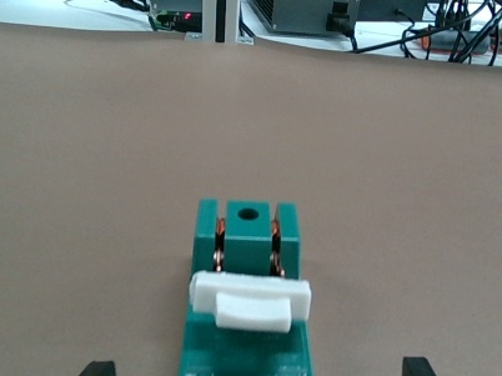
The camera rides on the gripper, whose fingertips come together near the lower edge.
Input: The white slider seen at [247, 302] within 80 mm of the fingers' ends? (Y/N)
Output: Y
